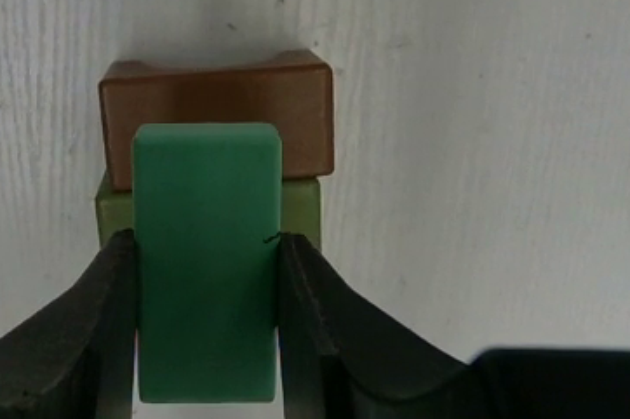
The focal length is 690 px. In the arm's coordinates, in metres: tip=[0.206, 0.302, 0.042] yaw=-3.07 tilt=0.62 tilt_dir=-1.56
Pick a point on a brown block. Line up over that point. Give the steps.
Brown block: at (214, 105)
Where the gripper would land: (214, 230)
Gap right in the image ≈ 0.001 m
Gap up in the image ≈ 0.021 m
Image right, in the arm's axes = (cos(yaw), sin(yaw)) = (cos(-3.07), sin(-3.07)) = (-0.997, -0.072)
Image up, in the arm's axes = (-sin(yaw), cos(yaw)) = (0.072, -0.997)
Move = gap right * image right + gap up * image up = 0.001 * (-0.997, -0.072) + 0.021 * (0.072, -0.997) = (0.001, -0.021) m
New position = tip + move = (0.206, 0.302) + (0.001, -0.021) = (0.207, 0.281) m
Length of the move = sqrt(0.001^2 + (-0.021)^2) = 0.021 m
Lined up to begin with (within 0.02 m)? 0.021 >= 0.02, so no
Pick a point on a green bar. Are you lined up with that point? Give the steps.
Green bar: at (207, 259)
Where the gripper would land: (214, 230)
Gap right in the image ≈ -0.002 m
Gap up in the image ≈ -0.002 m
Image right, in the arm's axes = (cos(yaw), sin(yaw)) = (cos(-3.07), sin(-3.07)) = (-0.997, -0.072)
Image up, in the arm's axes = (-sin(yaw), cos(yaw)) = (0.072, -0.997)
Move = gap right * image right + gap up * image up = -0.002 * (-0.997, -0.072) + (-0.002) * (0.072, -0.997) = (0.002, 0.002) m
New position = tip + move = (0.206, 0.302) + (0.002, 0.002) = (0.208, 0.304) m
Length of the move = sqrt(0.002^2 + 0.002^2) = 0.003 m
Lined up (within 0.02 m)? 0.003 < 0.02, so yes
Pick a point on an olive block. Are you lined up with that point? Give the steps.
Olive block: at (300, 207)
Where the gripper would land: (214, 230)
Gap right in the image ≈ 0.024 m
Gap up in the image ≈ -0.007 m (as if seen from straight overhead; perspective puts the point's pixel above the landing spot)
Image right, in the arm's axes = (cos(yaw), sin(yaw)) = (cos(-3.07), sin(-3.07)) = (-0.997, -0.072)
Image up, in the arm's axes = (-sin(yaw), cos(yaw)) = (0.072, -0.997)
Move = gap right * image right + gap up * image up = 0.024 * (-0.997, -0.072) + (-0.007) * (0.072, -0.997) = (-0.024, 0.005) m
New position = tip + move = (0.206, 0.302) + (-0.024, 0.005) = (0.182, 0.307) m
Length of the move = sqrt((-0.024)^2 + 0.005^2) = 0.025 m
Lined up (within 0.02 m)? 0.025 >= 0.02, so no
